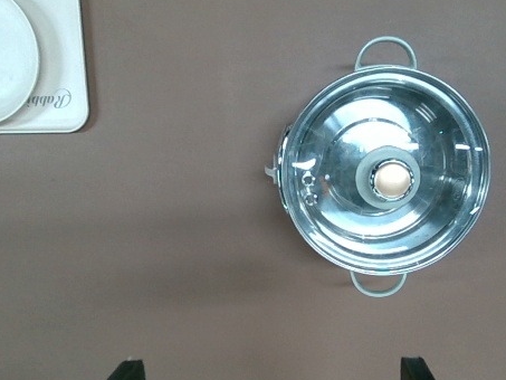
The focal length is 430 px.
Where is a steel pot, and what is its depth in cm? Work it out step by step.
Location: (380, 172)
Opposite edges: (311, 245), (459, 96)
Span in pixels = √((459 − 311)² + (245 − 96)²) = 210 px
True span ≈ 24.1 cm
Depth = focal length × true span / span in pixels = 430 × 24.1 / 210 = 49.3 cm
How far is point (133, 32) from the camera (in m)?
0.61
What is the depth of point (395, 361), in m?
0.68
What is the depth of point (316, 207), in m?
0.56
